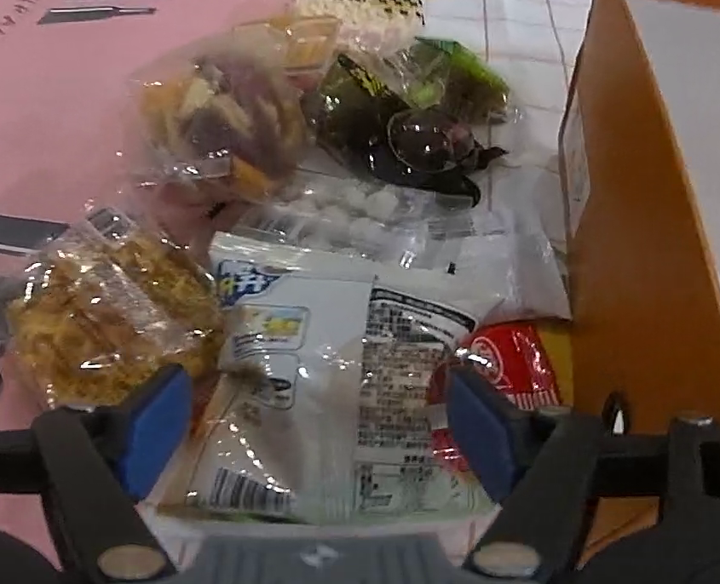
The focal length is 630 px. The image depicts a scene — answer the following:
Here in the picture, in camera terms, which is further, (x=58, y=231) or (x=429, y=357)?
(x=58, y=231)

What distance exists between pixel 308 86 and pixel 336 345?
0.148 metres

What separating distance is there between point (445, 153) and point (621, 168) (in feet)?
0.331

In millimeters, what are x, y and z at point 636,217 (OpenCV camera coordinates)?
(85, -21, 183)

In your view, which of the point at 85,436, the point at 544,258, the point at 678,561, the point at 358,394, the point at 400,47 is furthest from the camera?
the point at 400,47

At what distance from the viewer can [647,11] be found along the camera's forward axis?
0.784ft

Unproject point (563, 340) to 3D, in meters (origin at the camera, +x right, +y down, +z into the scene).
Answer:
(0.083, 0.021, 0.252)

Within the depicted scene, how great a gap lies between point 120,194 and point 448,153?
0.161m

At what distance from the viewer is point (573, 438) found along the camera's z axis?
0.087 m

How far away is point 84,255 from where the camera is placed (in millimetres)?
243

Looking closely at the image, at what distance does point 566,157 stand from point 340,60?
0.382 feet

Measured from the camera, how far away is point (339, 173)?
28.0 centimetres

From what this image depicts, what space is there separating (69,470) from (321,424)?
97 millimetres

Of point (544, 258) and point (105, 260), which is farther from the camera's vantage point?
point (544, 258)

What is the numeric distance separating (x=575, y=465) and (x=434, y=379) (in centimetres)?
9.5

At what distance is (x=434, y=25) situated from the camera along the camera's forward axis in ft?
1.282

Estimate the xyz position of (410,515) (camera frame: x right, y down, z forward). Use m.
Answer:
(0.015, 0.064, 0.174)

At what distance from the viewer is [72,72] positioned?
1.204ft

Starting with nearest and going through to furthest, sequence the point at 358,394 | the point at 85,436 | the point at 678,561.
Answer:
1. the point at 678,561
2. the point at 85,436
3. the point at 358,394

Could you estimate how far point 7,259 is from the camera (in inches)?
11.00

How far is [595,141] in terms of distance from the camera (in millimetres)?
236

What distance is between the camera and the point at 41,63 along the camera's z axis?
14.80 inches

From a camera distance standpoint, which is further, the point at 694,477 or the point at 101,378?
the point at 101,378
